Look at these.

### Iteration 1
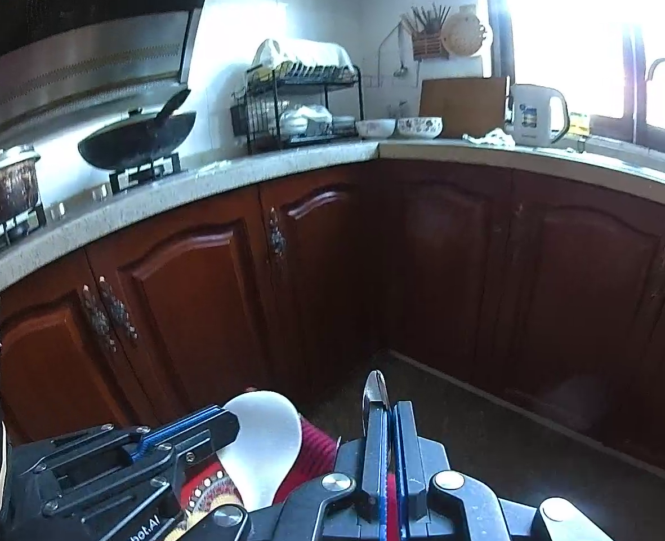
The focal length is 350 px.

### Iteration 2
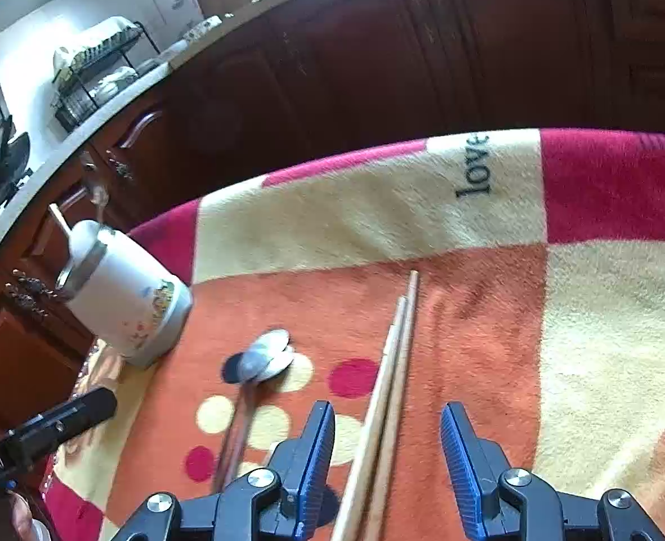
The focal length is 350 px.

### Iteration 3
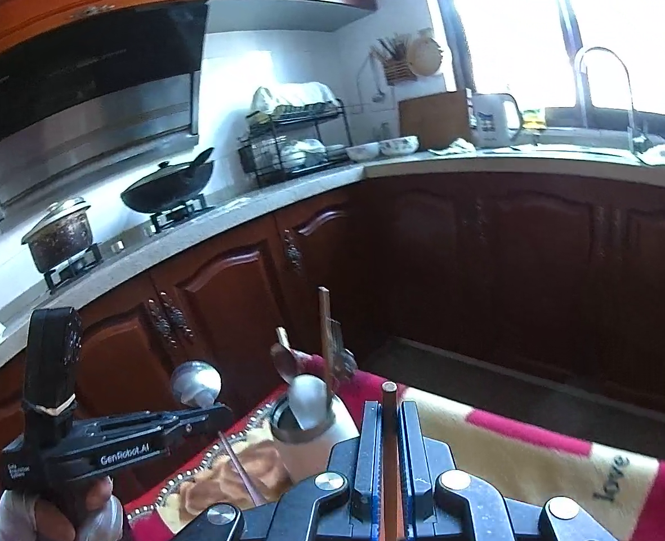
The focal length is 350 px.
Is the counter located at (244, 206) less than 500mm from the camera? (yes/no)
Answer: No.
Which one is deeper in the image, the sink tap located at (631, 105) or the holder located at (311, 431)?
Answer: The sink tap.
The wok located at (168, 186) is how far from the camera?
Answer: 929mm.
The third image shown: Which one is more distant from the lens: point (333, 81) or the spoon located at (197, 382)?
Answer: Point (333, 81).
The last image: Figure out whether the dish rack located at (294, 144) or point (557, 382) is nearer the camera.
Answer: Point (557, 382).
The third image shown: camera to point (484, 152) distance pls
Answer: 939mm.
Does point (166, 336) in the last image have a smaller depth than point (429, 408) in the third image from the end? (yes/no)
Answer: Yes.
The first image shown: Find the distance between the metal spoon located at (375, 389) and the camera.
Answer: 118mm.
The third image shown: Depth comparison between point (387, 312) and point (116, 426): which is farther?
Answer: Point (387, 312).
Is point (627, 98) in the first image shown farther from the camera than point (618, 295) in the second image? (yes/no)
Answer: Yes.
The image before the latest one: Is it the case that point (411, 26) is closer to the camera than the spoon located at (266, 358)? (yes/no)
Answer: No.
